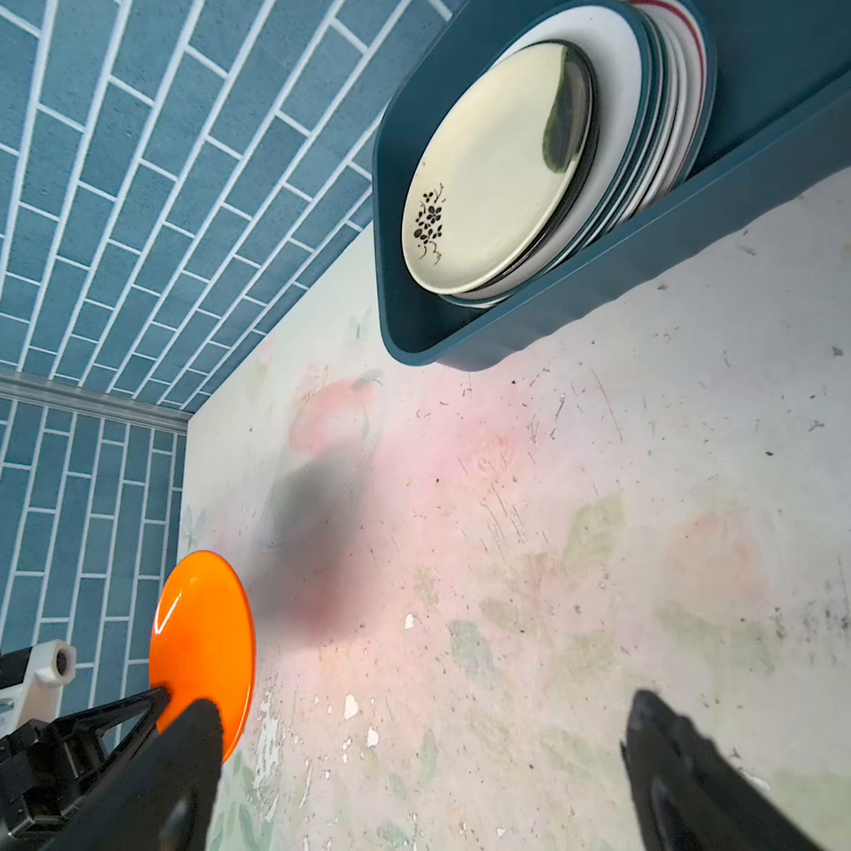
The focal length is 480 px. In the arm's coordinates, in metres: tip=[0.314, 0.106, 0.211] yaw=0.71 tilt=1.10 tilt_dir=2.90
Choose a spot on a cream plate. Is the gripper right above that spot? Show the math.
Cream plate: pixel (496, 172)
Spot straight below the gripper: (735, 665)
Error right in the picture ≈ -0.066 m
Error up in the picture ≈ 0.288 m
Picture right, in the arm's axes = (cos(yaw), sin(yaw)) = (cos(0.71), sin(0.71)) = (0.758, 0.652)
Picture up, in the arm's axes = (-sin(yaw), cos(yaw)) = (-0.652, 0.758)
Move = error right × picture right + error up × picture up = -0.066 × (0.758, 0.652) + 0.288 × (-0.652, 0.758) = (-0.238, 0.175) m
New position = tip + move = (0.314, 0.106) + (-0.238, 0.175) = (0.076, 0.281) m
Length of the move = √((-0.238)² + 0.175²) = 0.295 m
Lined up (within 0.02 m)? 0.295 ≥ 0.02, so no
